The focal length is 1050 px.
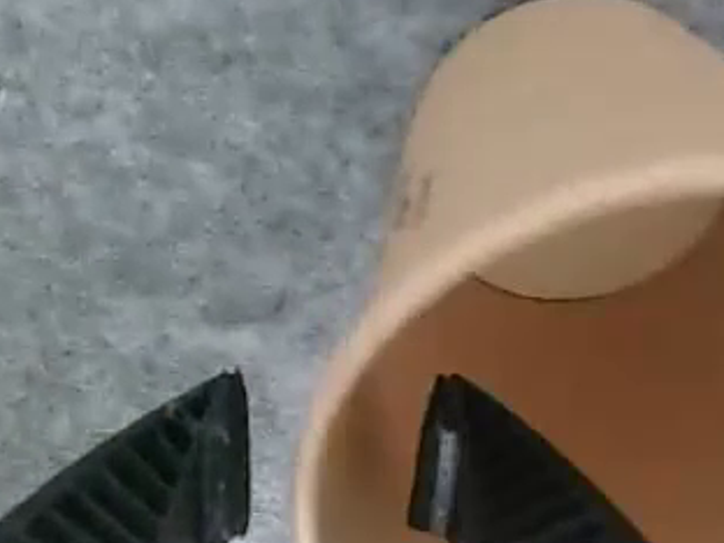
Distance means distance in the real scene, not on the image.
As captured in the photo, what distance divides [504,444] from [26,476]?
12.9 centimetres

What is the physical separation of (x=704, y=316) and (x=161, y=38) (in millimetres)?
96

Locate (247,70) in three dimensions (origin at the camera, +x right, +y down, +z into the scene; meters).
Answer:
(-0.018, -0.032, 0.166)

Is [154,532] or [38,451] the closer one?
[154,532]

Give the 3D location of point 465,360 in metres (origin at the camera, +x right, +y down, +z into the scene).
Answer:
(0.017, 0.014, 0.172)

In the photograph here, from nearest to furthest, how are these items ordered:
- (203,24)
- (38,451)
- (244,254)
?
1. (203,24)
2. (244,254)
3. (38,451)

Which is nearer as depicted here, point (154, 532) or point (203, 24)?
point (154, 532)

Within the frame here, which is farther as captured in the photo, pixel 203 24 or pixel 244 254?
pixel 244 254

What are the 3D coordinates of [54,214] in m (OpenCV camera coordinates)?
(-0.053, -0.010, 0.180)

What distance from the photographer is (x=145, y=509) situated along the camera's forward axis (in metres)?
0.107

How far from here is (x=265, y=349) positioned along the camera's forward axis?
0.631ft

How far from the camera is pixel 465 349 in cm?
17.4

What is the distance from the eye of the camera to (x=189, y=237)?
18.1cm

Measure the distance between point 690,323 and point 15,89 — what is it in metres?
0.115

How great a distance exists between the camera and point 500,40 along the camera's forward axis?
146mm

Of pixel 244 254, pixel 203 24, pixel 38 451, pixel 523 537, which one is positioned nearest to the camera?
pixel 523 537

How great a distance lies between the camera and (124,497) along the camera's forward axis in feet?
0.355

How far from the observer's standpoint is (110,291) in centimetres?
18.8

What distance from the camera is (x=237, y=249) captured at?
7.18 inches

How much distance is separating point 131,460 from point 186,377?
0.084 m

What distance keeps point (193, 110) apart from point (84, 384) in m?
0.062

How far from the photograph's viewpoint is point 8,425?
206 millimetres

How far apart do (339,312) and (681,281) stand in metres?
0.058
